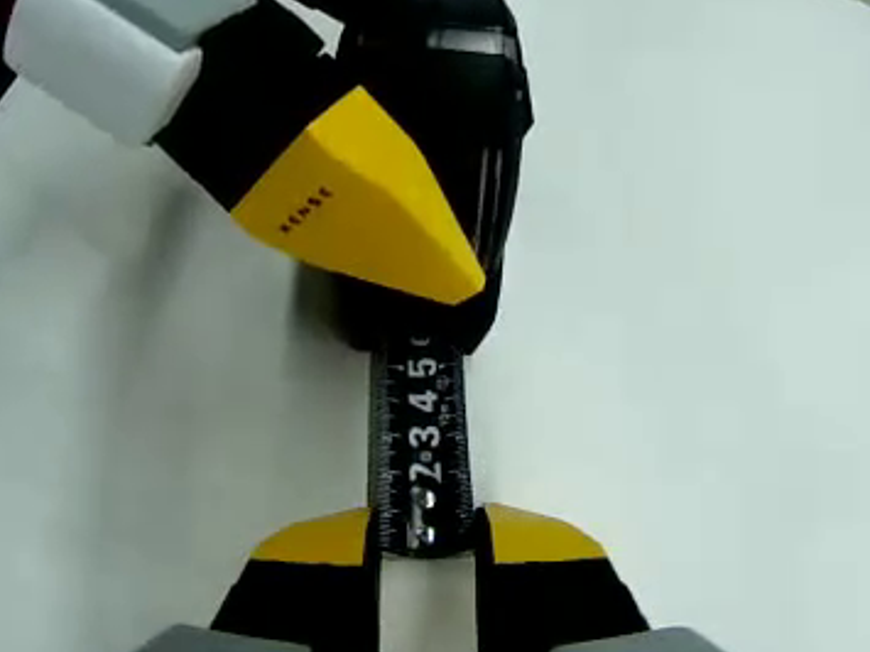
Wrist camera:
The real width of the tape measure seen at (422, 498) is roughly 2.3 cm.
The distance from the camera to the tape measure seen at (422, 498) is 10.9 cm.
